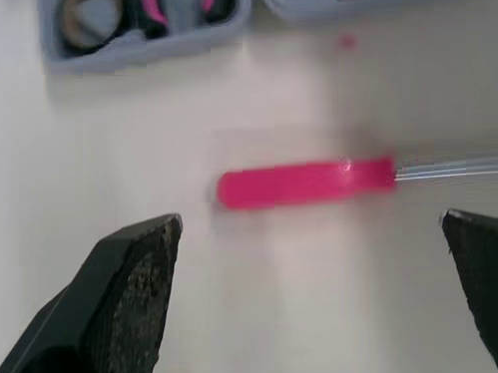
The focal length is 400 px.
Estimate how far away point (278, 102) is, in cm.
19.8
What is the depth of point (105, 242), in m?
0.075
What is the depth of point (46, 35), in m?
0.207
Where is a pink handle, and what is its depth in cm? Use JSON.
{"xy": [330, 181], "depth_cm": 18.7}
